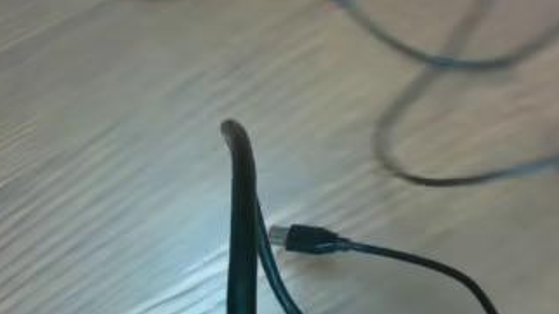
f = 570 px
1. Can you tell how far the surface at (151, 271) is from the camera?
0.370 m
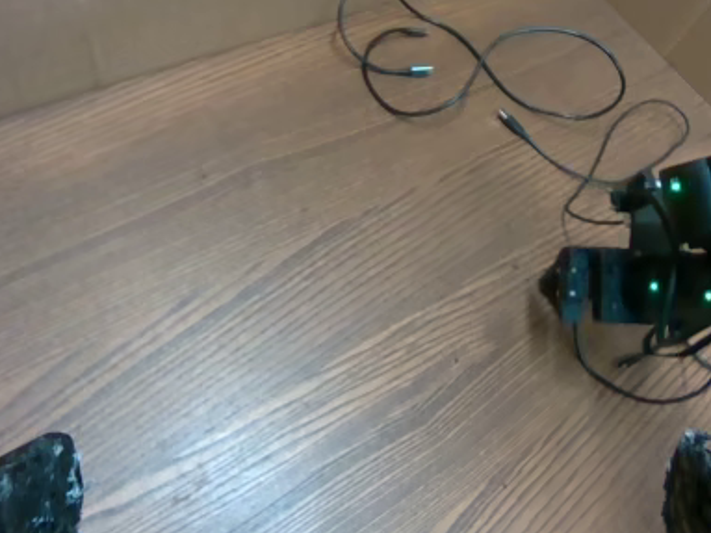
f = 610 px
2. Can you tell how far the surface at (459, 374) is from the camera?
0.575 m
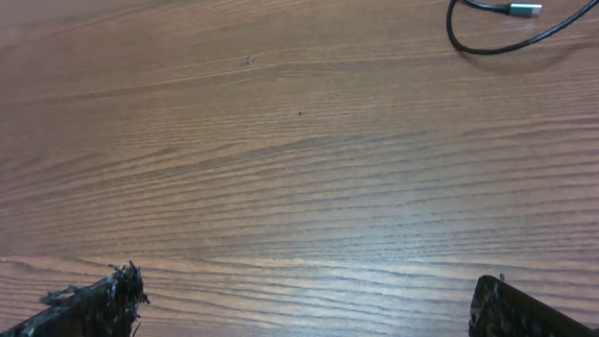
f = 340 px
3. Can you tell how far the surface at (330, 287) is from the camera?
0.276 m
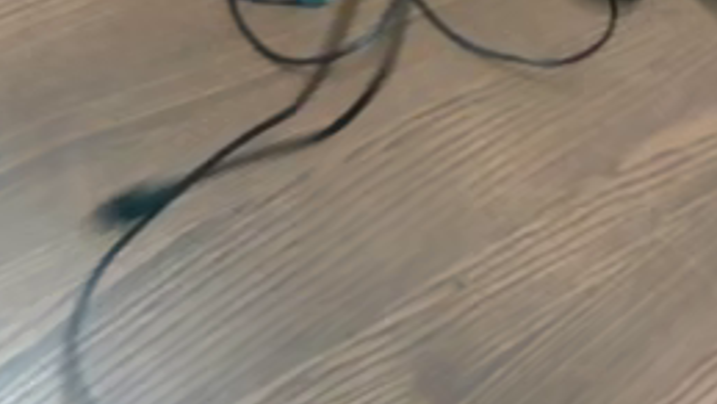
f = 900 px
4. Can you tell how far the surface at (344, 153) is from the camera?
0.697 m
